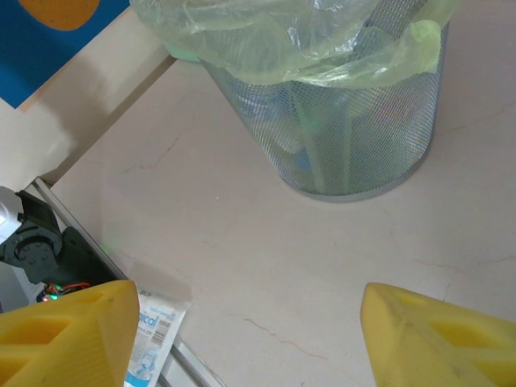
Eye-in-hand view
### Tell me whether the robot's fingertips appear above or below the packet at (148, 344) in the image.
above

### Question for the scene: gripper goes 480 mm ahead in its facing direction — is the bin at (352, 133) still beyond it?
no

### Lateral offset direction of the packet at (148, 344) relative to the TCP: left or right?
left

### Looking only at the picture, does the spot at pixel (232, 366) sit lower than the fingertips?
yes

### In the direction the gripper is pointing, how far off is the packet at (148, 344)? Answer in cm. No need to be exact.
20

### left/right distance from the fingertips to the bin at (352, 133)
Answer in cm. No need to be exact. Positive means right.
9

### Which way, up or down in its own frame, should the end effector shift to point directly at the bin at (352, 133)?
down

